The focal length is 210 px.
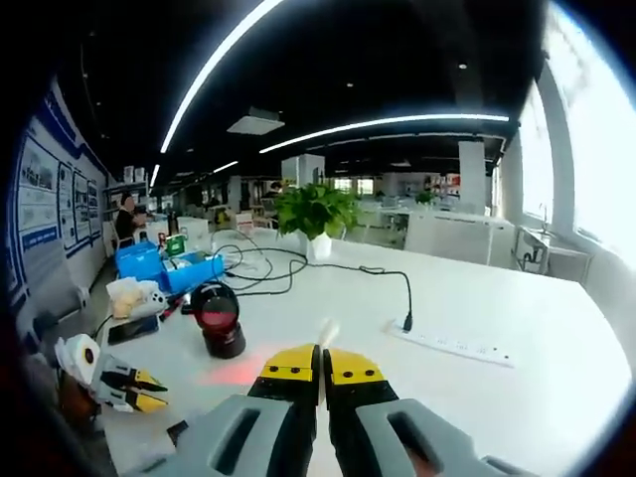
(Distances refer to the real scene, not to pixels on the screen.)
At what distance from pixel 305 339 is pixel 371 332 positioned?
0.13 metres

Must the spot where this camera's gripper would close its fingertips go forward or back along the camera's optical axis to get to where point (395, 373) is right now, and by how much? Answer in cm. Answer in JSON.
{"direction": "forward", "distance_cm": 15.9}

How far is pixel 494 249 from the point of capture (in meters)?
2.13

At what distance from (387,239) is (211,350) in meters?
3.93

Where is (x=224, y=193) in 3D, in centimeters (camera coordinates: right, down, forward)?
(-294.1, -145.4, 520.4)

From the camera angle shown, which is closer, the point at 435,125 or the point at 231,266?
the point at 231,266

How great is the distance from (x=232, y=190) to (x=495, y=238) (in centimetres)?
584.3

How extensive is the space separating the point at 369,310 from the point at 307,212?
440 millimetres

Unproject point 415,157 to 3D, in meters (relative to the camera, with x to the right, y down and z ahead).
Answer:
(2.169, -2.235, 4.709)

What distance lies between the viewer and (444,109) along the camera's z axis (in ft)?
8.84

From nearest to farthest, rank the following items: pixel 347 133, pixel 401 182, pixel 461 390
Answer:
pixel 461 390 → pixel 347 133 → pixel 401 182

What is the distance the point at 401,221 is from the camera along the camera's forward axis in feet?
13.08

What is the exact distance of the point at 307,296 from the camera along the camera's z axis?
1.838ft

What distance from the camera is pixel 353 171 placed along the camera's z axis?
208.20 inches

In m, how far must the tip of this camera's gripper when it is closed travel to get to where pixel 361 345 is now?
0.27

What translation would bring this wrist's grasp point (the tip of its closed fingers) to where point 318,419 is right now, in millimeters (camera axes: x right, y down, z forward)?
(-27, 173, 79)

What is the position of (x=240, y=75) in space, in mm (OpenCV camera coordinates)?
(-1200, -2298, 1946)

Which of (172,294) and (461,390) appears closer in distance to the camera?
(461,390)

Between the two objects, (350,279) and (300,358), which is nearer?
(300,358)

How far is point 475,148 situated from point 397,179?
7.243 feet

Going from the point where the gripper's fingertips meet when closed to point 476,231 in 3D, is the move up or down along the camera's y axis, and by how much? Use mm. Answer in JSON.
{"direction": "up", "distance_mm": 123}

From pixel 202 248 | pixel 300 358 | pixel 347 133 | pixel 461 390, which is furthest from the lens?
pixel 347 133

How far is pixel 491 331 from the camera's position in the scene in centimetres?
33.5

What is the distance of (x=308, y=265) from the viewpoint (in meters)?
0.80

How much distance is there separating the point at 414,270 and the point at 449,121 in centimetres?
424.2

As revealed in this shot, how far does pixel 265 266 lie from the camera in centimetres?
78.7

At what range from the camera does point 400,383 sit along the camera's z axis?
0.863 ft
